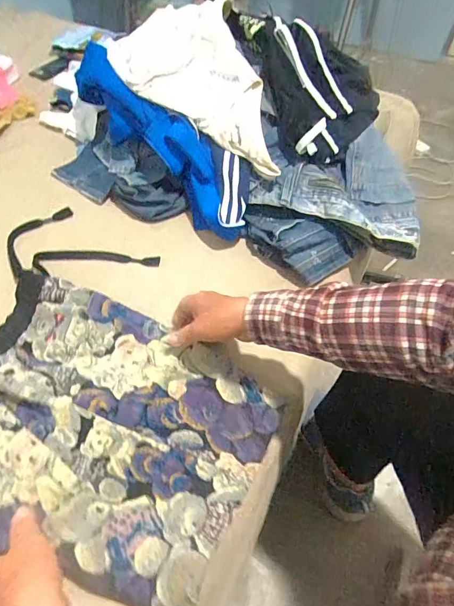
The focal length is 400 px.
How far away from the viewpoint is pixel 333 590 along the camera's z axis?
72.9 cm

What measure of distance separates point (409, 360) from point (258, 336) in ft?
0.566

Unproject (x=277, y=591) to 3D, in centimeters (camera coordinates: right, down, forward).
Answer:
(9.1, 52.5, 73.0)

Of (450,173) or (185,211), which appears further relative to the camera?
(450,173)

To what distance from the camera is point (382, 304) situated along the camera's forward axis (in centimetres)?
38.6

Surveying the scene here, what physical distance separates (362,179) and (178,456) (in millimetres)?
574

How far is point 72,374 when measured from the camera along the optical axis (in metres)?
0.531

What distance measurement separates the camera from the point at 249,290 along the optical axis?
2.373 ft

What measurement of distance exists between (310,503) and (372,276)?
0.677 metres

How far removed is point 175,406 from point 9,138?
0.759 metres

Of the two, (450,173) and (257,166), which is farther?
(450,173)

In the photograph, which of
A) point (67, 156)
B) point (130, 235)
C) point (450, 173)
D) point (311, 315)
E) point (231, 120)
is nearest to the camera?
point (311, 315)

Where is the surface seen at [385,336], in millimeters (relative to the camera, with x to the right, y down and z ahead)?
(149, 32, 375)

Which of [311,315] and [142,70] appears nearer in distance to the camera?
[311,315]

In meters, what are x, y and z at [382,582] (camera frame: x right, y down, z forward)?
(0.280, 0.502, 0.720)

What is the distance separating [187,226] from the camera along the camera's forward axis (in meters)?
0.757

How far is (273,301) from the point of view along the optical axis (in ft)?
1.517

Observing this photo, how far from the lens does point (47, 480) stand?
0.469 meters

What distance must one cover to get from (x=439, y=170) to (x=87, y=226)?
1.194m

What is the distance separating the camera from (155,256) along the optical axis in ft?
2.384

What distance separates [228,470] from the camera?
49.5cm

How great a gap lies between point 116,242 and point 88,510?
0.462 m

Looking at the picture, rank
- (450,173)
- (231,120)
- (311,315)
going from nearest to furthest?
(311,315), (231,120), (450,173)
